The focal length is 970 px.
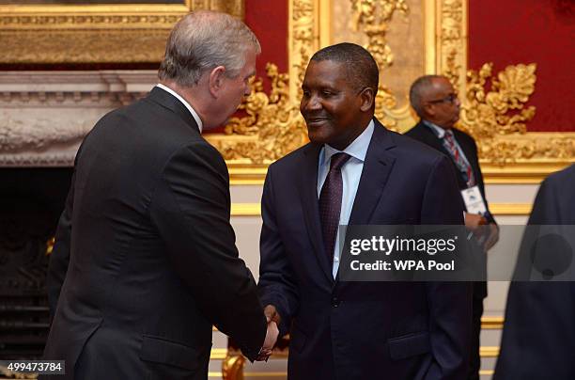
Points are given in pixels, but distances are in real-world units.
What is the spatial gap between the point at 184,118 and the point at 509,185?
367 cm

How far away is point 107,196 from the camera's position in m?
2.26

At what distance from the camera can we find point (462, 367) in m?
2.72

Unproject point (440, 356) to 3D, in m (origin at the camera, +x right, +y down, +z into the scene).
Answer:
(0.43, 0.46, 2.70)

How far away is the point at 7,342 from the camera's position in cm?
600

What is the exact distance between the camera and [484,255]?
16.6 feet

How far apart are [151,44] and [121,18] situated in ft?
0.83

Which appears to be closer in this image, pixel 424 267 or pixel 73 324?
pixel 73 324

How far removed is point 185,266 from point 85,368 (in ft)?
1.08

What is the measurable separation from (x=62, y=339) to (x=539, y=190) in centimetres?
120

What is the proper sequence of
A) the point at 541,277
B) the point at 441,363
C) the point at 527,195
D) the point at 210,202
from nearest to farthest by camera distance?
1. the point at 541,277
2. the point at 210,202
3. the point at 441,363
4. the point at 527,195

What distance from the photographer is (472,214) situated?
16.0 feet

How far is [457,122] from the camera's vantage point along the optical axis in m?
5.69

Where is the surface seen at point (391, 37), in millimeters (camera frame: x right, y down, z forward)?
(615, -904, 5723)

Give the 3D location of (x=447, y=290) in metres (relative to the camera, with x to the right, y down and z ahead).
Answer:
(0.45, 0.28, 2.74)

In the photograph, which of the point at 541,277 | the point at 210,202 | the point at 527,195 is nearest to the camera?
the point at 541,277

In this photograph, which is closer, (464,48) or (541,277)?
(541,277)

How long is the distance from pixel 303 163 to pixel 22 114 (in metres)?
3.25

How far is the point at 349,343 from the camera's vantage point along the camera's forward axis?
2707 millimetres

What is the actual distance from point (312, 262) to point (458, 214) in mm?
450

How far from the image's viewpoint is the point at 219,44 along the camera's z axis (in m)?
2.38

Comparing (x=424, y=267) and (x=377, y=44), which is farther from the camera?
(x=377, y=44)

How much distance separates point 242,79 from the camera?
2.47 meters
